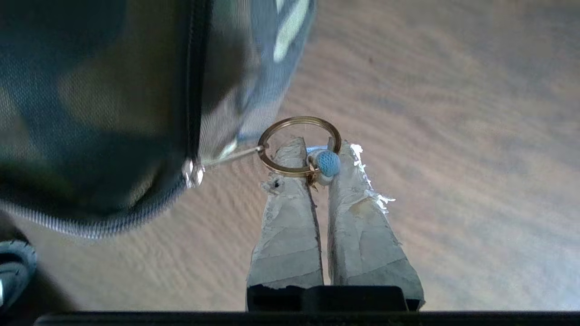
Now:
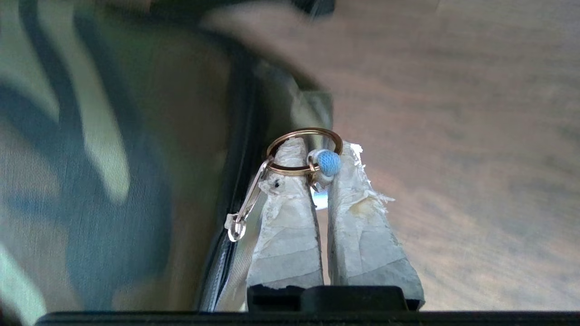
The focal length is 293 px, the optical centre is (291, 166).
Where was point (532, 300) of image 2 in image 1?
[509, 141]
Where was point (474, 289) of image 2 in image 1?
[455, 135]
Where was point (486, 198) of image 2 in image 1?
[482, 28]
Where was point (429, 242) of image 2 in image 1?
[414, 87]
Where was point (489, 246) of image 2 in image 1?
[477, 87]
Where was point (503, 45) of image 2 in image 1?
out of view
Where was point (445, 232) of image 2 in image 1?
[432, 74]
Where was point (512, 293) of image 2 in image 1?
[491, 136]
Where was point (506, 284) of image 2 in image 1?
[487, 127]
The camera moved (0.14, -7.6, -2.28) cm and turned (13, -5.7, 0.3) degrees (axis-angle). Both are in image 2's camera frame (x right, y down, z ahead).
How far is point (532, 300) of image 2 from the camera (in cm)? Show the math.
Same point in image 1: (509, 141)
Lens distortion: small
With the camera's turn undone = (509, 141) rotated by (-13, 5.7, -0.3) degrees = (560, 207)
Disparity in y = 207 - 300 = -93 px
Pixels from centre = 207 - 166 = 41 px
Depth = (focal length × move down - pixels from centre × move ahead) / disparity = (293 × (-7.6) - 41 × (-2.28)) / (-93) = (-2226.8 - (-93.48)) / (-93) = -2133.32 / (-93) = 22.9 cm
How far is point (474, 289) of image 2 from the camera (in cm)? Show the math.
Same point in image 1: (455, 135)
Lens distortion: small
With the camera's turn undone = (455, 135) rotated by (-13, 5.7, -0.3) degrees = (496, 201)
Disparity in y = 201 - 289 = -88 px
Pixels from centre = 201 - 166 = 35 px
Depth = (focal length × move down - pixels from centre × move ahead) / disparity = (293 × (-7.6) - 35 × (-2.28)) / (-88) = (-2226.8 - (-79.8)) / (-88) = -2147 / (-88) = 24.4 cm
